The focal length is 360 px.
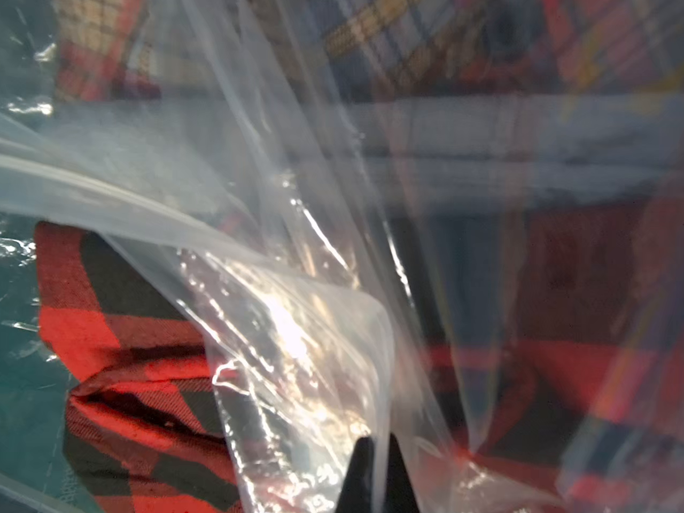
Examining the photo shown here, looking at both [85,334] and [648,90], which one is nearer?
[648,90]

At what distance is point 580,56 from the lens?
0.281ft

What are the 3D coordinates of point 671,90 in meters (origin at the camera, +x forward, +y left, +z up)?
(0.082, -0.079, 0.037)

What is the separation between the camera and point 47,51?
117 millimetres

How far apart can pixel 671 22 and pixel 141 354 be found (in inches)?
7.26

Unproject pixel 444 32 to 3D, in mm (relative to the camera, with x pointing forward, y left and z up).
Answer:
(91, -26, 52)

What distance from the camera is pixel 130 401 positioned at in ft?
0.48

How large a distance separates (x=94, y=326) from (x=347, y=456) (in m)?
0.10

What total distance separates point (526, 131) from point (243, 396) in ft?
0.39

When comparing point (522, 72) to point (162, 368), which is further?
point (162, 368)

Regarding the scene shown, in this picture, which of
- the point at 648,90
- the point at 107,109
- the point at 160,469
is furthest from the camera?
the point at 160,469

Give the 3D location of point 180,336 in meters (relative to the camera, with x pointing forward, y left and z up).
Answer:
(0.132, 0.057, -0.027)

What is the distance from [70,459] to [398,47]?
20.1cm

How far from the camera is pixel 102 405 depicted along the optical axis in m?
0.15

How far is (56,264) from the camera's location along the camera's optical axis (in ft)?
0.43

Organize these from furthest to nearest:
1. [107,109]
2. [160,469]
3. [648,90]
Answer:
[160,469], [107,109], [648,90]

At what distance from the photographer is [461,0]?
0.292 ft

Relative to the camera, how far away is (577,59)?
8.6 centimetres

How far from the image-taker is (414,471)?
0.434 ft

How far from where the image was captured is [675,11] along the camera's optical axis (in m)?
0.08

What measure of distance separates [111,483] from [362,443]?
143 millimetres

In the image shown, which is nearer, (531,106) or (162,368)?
(531,106)

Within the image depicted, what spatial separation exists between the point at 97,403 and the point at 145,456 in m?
0.03
